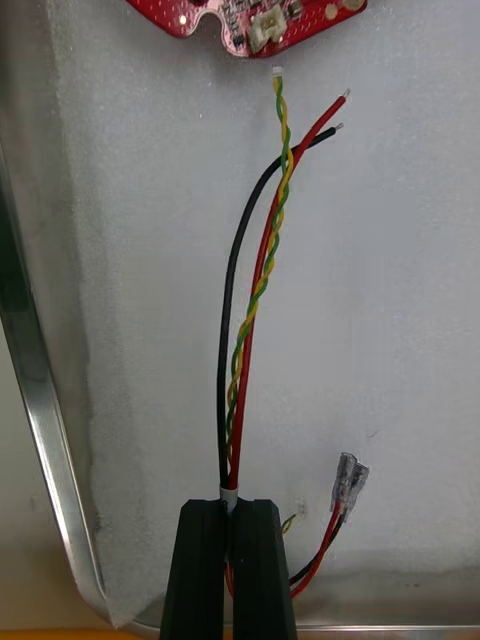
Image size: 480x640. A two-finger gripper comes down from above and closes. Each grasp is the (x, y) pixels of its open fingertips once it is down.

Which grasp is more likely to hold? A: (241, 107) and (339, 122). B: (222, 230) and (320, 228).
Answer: B

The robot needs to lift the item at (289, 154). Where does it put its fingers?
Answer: [[200, 182], [362, 200]]

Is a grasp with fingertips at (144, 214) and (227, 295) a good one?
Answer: No

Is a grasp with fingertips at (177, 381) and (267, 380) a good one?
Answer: Yes

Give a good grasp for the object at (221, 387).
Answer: [[180, 333], [254, 401]]

